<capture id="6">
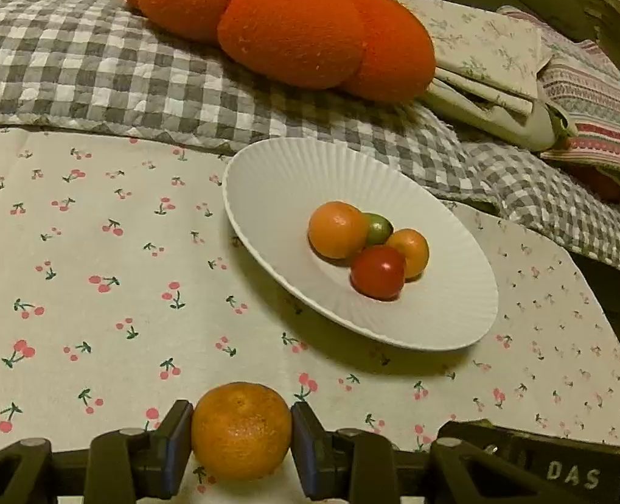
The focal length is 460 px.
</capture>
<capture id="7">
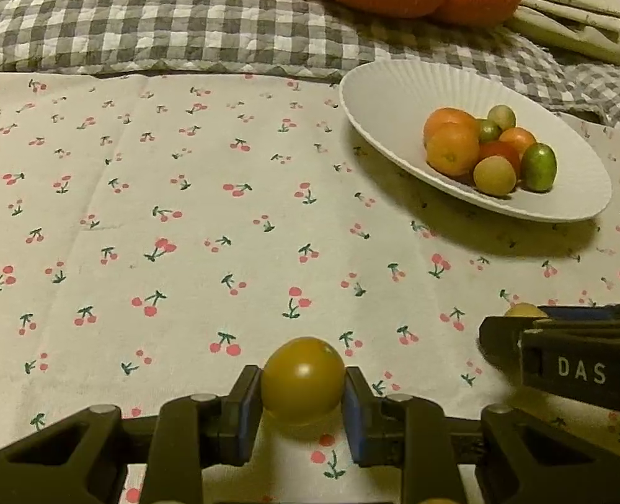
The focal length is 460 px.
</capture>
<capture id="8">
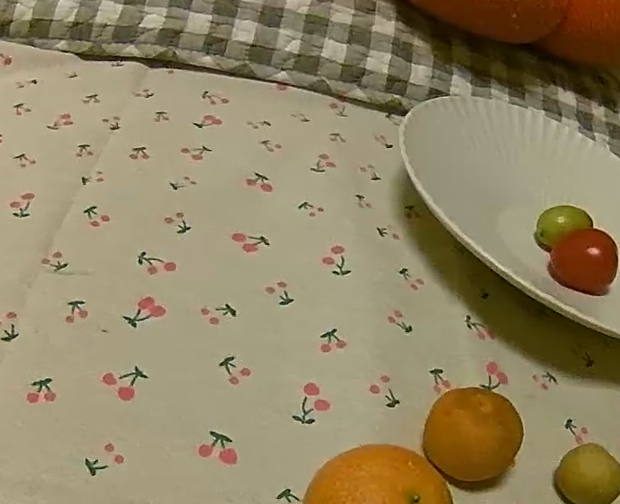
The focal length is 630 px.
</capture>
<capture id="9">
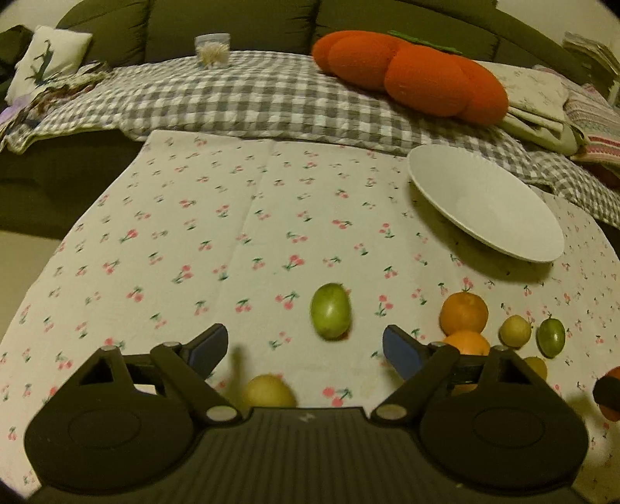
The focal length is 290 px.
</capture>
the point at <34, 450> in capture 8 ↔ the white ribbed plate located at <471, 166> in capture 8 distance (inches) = 11.1
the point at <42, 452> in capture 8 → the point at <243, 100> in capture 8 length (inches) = 10.3
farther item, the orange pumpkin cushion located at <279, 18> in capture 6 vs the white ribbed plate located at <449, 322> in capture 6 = orange pumpkin cushion
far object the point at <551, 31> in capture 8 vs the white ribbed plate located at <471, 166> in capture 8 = point at <551, 31> in capture 8
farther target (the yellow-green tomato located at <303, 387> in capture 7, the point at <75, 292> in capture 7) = point at <75, 292> in capture 7
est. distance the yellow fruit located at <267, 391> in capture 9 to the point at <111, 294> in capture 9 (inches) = 5.7
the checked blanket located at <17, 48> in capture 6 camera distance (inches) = 11.9
